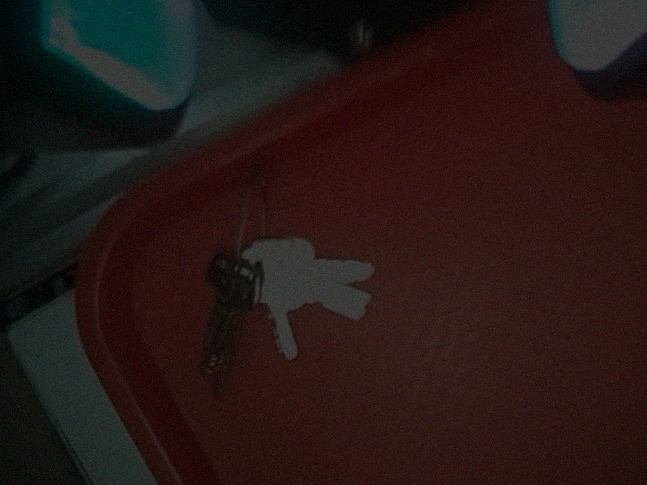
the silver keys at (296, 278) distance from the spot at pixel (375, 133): 2.7in
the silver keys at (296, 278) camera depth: 8.4in
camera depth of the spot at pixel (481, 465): 8.4in
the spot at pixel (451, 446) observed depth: 8.5in
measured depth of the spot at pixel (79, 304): 8.1in
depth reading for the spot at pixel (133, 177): 8.5in
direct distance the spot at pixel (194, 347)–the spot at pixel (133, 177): 3.0in
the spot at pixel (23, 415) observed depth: 8.8in
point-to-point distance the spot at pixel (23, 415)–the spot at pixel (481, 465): 8.0in
